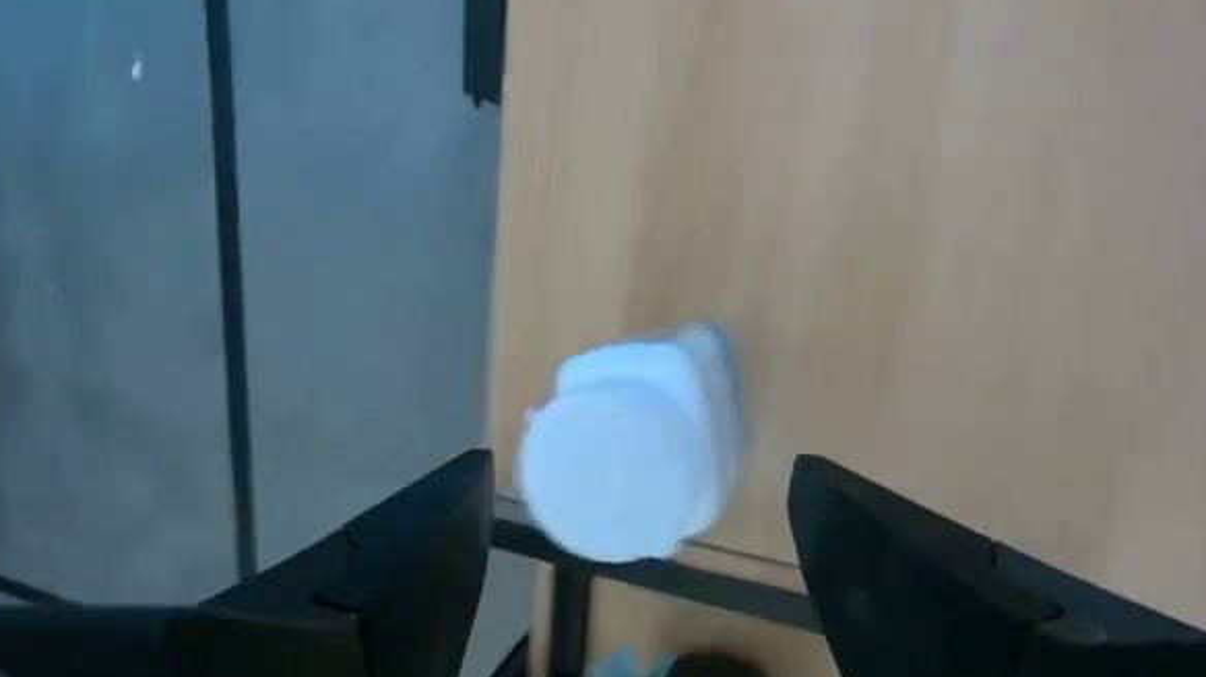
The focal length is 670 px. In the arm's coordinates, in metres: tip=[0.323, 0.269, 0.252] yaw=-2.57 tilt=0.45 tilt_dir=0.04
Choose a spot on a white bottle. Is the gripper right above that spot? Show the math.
White bottle: pixel (624, 446)
Going straight down, the gripper lands at: (696, 440)
Error right in the image ~ -0.014 m
Error up in the image ~ -0.001 m
Image right, in the arm's axes = (cos(yaw), sin(yaw)) = (cos(-2.57), sin(-2.57)) = (-0.841, -0.541)
Image up, in the arm's axes = (-sin(yaw), cos(yaw)) = (0.541, -0.841)
Move = error right * image right + error up * image up = -0.014 * (-0.841, -0.541) + (-0.001) * (0.541, -0.841) = (0.011, 0.008) m
Goal = tip + move = (0.323, 0.269) + (0.011, 0.008) = (0.334, 0.277) m
Length of the move = sqrt(0.011**2 + 0.008**2) = 0.014 m
Lined up (within 0.02 m)? 0.014 < 0.02, so yes
